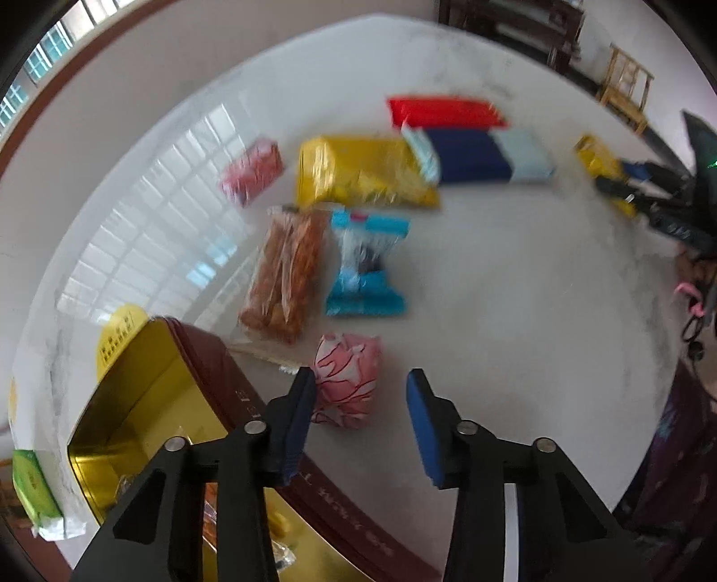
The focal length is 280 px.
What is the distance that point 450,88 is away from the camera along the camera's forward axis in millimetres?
230

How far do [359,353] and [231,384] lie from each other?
0.227 ft

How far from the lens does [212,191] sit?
207mm

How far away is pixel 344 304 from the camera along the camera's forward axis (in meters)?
0.155

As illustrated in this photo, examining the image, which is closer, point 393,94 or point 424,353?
point 424,353

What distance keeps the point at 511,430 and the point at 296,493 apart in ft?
0.408

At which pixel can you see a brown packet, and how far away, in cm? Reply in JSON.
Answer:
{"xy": [287, 273], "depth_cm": 15.3}

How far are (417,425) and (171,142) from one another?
39.4 centimetres

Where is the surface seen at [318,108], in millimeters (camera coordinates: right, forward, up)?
(-41, 229, 200)

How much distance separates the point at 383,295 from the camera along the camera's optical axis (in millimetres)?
153

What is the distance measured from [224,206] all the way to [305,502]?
215 millimetres

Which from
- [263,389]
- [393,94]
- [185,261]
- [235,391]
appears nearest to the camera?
[235,391]

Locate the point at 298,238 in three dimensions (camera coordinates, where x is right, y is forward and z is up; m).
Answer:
(-0.036, 0.157, 0.038)

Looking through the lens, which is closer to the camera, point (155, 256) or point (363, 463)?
point (363, 463)

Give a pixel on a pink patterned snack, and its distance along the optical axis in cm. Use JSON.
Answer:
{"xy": [347, 381], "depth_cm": 12.5}

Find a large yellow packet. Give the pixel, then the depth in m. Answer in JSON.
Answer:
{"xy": [358, 172], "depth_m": 0.170}

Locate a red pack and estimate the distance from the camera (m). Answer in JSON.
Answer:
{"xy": [443, 112], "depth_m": 0.196}

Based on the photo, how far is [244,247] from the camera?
18.5cm

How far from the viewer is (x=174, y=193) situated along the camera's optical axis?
0.702 ft

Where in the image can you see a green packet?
[33, 488]

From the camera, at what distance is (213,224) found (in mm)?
195

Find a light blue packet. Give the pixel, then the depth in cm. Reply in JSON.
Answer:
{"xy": [365, 264], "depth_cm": 14.8}

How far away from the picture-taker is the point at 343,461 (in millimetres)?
138
